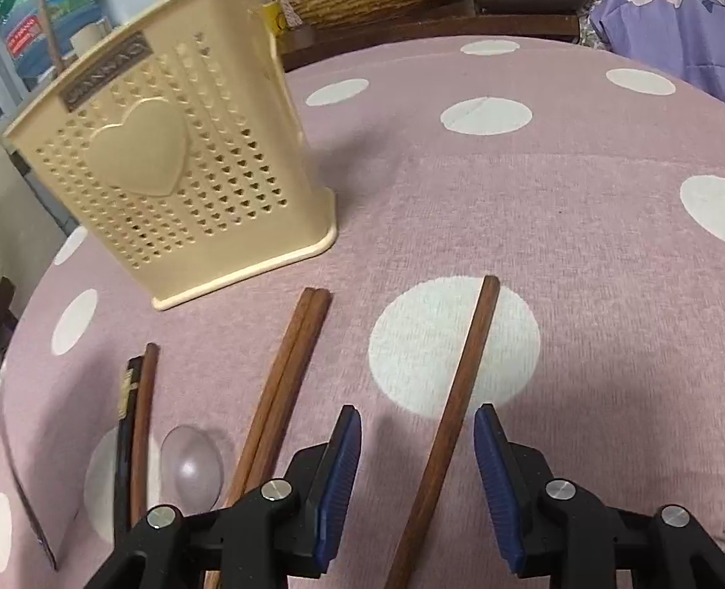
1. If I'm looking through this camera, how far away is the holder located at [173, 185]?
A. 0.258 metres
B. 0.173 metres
B.
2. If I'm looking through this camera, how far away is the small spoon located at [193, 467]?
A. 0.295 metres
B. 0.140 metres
B.
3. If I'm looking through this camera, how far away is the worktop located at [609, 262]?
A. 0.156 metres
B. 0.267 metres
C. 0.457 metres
A.
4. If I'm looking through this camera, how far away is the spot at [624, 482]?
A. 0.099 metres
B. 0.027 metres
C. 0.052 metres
A.
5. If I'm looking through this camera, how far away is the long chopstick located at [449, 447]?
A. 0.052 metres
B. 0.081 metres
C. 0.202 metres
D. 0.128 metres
D.
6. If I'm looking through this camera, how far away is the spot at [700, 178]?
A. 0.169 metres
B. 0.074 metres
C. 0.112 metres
A.
